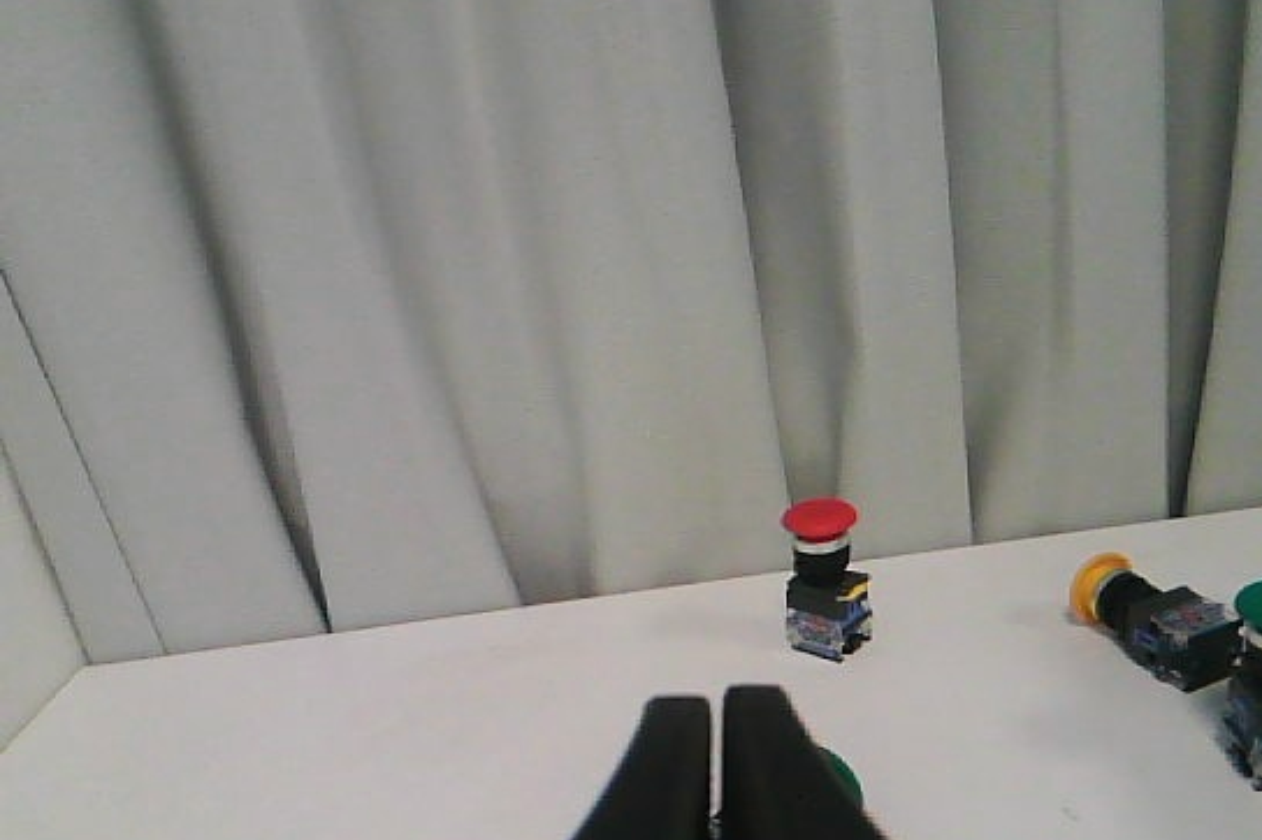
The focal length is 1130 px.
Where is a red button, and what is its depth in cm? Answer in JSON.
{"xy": [822, 518], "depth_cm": 56.0}
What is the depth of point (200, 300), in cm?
60.5
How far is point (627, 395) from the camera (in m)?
0.63
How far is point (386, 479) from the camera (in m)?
0.64
